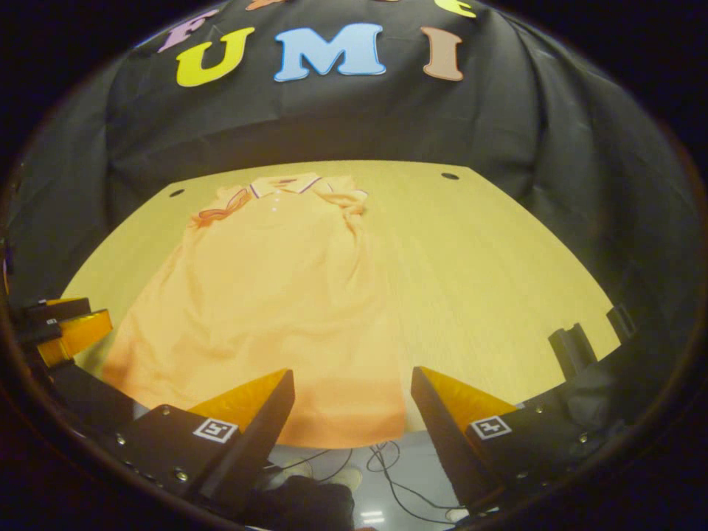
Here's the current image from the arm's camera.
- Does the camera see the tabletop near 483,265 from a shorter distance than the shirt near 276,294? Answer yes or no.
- no
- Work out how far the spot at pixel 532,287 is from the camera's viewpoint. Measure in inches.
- ~11.0 inches
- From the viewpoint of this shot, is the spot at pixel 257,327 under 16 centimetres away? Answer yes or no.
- no
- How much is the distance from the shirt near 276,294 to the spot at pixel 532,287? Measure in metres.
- ~0.363 metres
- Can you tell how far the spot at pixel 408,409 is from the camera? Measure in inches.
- ~6.6 inches
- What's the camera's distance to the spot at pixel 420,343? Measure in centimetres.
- ~22.4 centimetres
